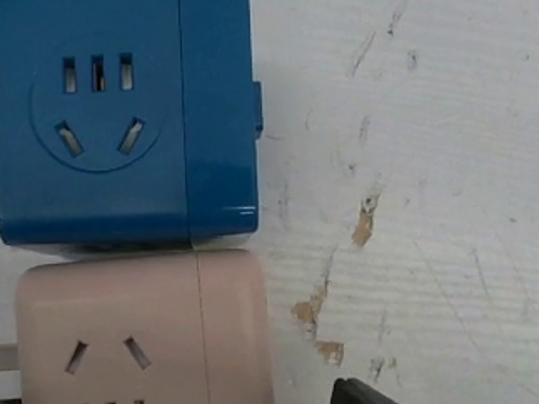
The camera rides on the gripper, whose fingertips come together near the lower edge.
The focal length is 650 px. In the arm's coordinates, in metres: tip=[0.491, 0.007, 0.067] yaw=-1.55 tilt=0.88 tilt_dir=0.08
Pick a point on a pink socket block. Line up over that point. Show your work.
Pink socket block: pixel (146, 378)
Spot straight below the gripper: (145, 389)
Offset right in the image ~ 0.001 m
Offset up in the image ~ 0.003 m
Image right, in the arm's axes = (cos(yaw), sin(yaw)) = (cos(-1.55), sin(-1.55)) = (0.021, -1.000)
Image up, in the arm's axes = (-sin(yaw), cos(yaw)) = (1.000, 0.021)
Move = offset right * image right + offset up * image up = 0.001 * (0.021, -1.000) + 0.003 * (1.000, 0.021) = (0.003, -0.001) m
New position = tip + move = (0.491, 0.007) + (0.003, -0.001) = (0.494, 0.006) m
Length of the move = sqrt(0.003**2 + (-0.001)**2) = 0.003 m
Lined up to begin with (within 0.02 m)? 0.003 < 0.02, so yes
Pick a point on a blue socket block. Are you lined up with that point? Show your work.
Blue socket block: pixel (120, 111)
Spot straight below the gripper: (145, 389)
Offset right in the image ~ -0.005 m
Offset up in the image ~ 0.061 m
Image right, in the arm's axes = (cos(yaw), sin(yaw)) = (cos(-1.55), sin(-1.55)) = (0.021, -1.000)
Image up, in the arm's axes = (-sin(yaw), cos(yaw)) = (1.000, 0.021)
Move = offset right * image right + offset up * image up = -0.005 * (0.021, -1.000) + 0.061 * (1.000, 0.021) = (0.061, 0.006) m
New position = tip + move = (0.491, 0.007) + (0.061, 0.006) = (0.552, 0.013) m
Length of the move = sqrt(0.061**2 + 0.006**2) = 0.061 m
Lined up (within 0.02 m)? 0.061 >= 0.02, so no
